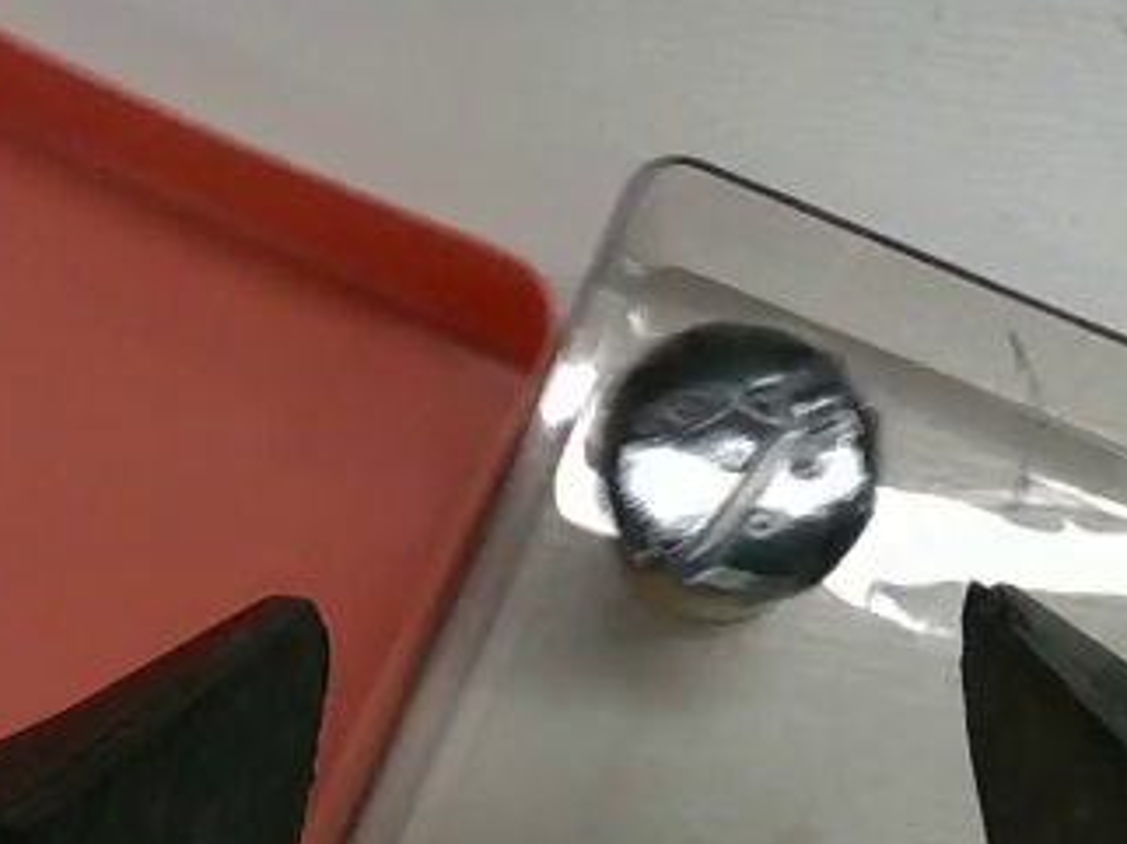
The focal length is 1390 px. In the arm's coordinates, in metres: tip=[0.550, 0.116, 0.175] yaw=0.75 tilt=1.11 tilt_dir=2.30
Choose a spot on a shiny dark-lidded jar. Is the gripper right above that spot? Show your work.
Shiny dark-lidded jar: at (743, 467)
Spot straight below the gripper: (643, 697)
Offset right in the picture ≈ 0.014 m
Offset up in the picture ≈ 0.025 m
Picture right, in the arm's axes = (cos(yaw), sin(yaw)) = (cos(0.75), sin(0.75)) = (0.732, 0.682)
Picture up, in the arm's axes = (-sin(yaw), cos(yaw)) = (-0.682, 0.732)
Move = offset right × picture right + offset up × picture up = 0.014 × (0.732, 0.682) + 0.025 × (-0.682, 0.732) = (-0.007, 0.028) m
Goal = tip + move = (0.550, 0.116) + (-0.007, 0.028) = (0.543, 0.144) m
Distance to move = √((-0.007)² + 0.028²) = 0.029 m
Lined up (within 0.02 m)? 0.029 ≥ 0.02, so no
